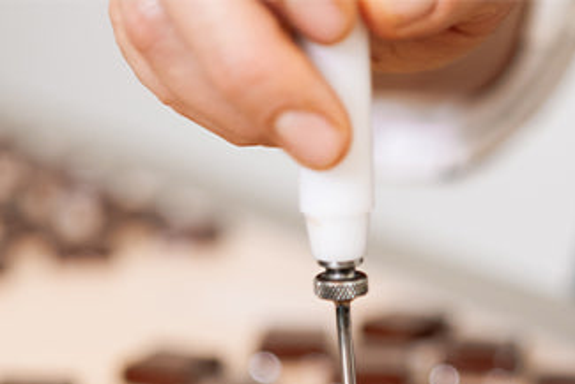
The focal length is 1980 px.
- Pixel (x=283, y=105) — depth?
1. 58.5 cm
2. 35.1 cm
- 2. 35.1 cm
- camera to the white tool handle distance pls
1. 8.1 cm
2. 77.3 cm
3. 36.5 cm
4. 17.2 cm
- 3. 36.5 cm
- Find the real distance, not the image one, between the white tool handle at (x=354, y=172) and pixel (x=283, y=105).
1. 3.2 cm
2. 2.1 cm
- 2. 2.1 cm
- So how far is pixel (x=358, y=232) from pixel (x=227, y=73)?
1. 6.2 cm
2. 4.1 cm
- 2. 4.1 cm
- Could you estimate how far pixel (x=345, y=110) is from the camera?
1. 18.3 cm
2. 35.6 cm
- 2. 35.6 cm
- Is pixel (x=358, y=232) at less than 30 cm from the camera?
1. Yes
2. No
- 2. No
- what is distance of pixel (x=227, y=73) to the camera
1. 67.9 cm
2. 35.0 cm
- 2. 35.0 cm
